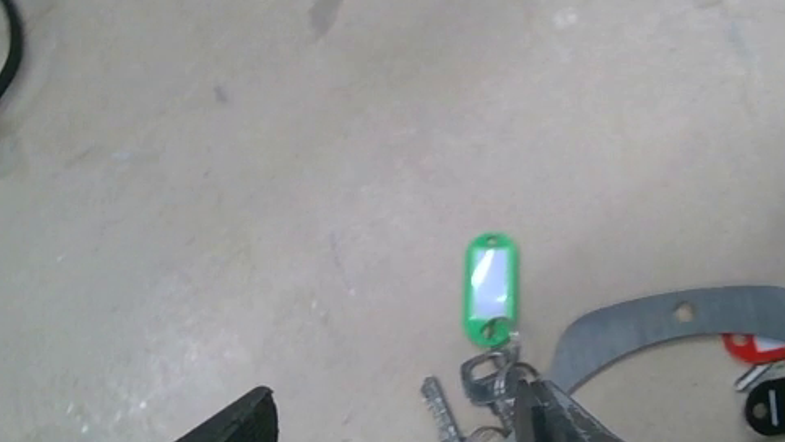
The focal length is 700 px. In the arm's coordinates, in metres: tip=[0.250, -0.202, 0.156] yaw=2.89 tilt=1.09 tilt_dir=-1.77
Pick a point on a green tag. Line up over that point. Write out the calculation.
Green tag: at (491, 252)
Where the gripper would land: (450, 421)
Gap right in the picture ≈ 0.018 m
Gap up in the picture ≈ 0.071 m
Picture right, in the arm's axes = (cos(yaw), sin(yaw)) = (cos(2.89), sin(2.89)) = (-0.969, 0.249)
Picture up, in the arm's axes = (-sin(yaw), cos(yaw)) = (-0.249, -0.969)
Move = gap right * picture right + gap up * picture up = 0.018 * (-0.969, 0.249) + 0.071 * (-0.249, -0.969) = (-0.035, -0.064) m
New position = tip + move = (0.250, -0.202) + (-0.035, -0.064) = (0.215, -0.266) m
Distance to move = sqrt((-0.035)^2 + (-0.064)^2) = 0.073 m
Already lined up (within 0.02 m)? 0.073 >= 0.02, so no
